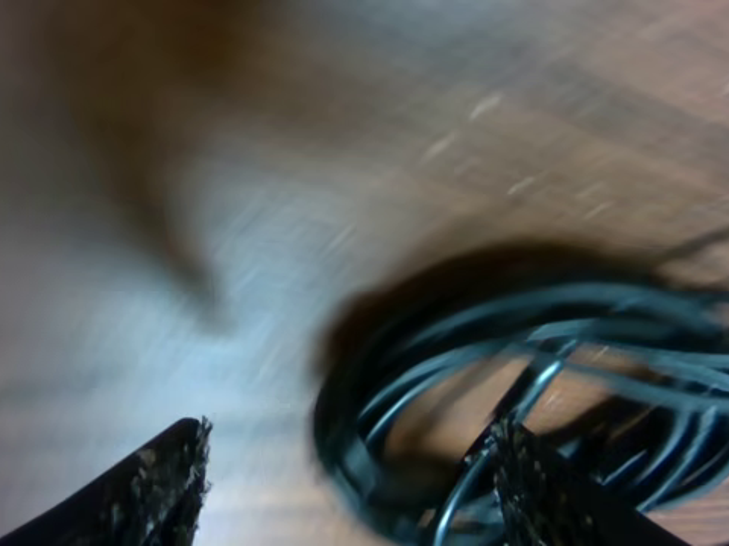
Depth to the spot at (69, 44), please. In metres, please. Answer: I'd estimate 0.078 m.
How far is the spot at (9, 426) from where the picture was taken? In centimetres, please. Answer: Roughly 11.8 cm.
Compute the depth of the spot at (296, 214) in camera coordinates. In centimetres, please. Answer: That's 10.0 cm.
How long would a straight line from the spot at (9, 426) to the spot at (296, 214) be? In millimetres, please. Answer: Just about 90 mm.
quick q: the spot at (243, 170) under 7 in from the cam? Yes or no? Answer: Yes
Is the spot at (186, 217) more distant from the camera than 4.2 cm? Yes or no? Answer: Yes
